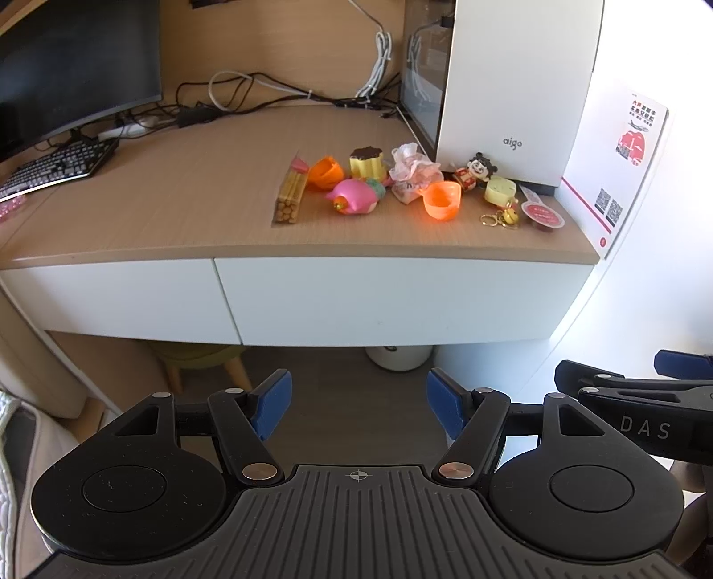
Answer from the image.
closer to camera (the point at (266, 48) vs the point at (252, 571))	the point at (252, 571)
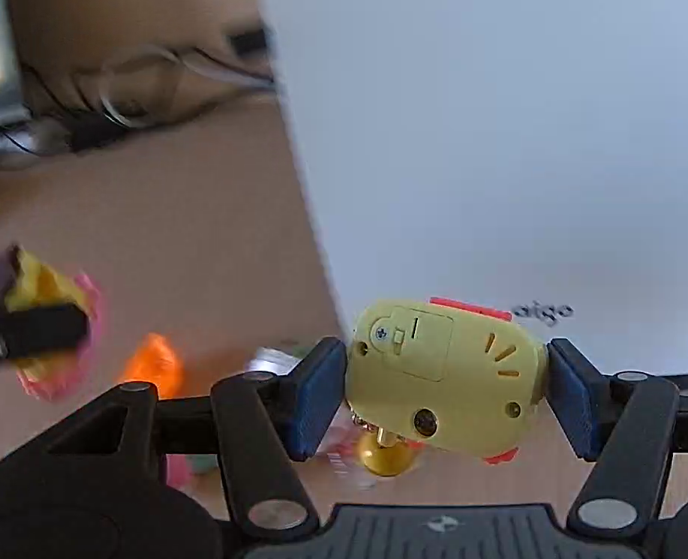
closer to camera (the point at (136, 283) vs the point at (665, 428))	the point at (665, 428)
